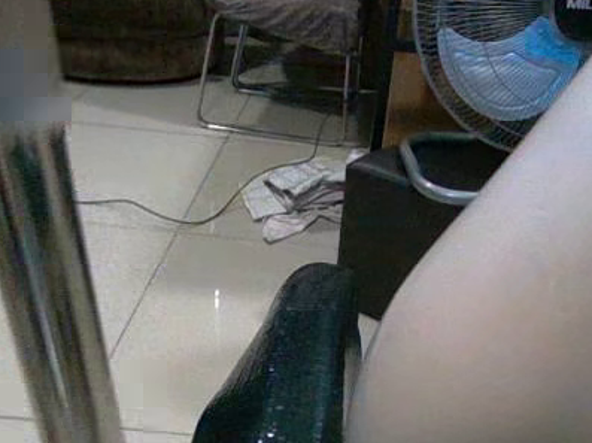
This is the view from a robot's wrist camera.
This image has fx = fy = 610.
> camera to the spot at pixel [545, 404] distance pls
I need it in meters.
approx. 0.059 m
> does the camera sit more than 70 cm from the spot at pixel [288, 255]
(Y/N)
Y
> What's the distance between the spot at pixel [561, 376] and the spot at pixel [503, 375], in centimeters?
approx. 0.6 cm
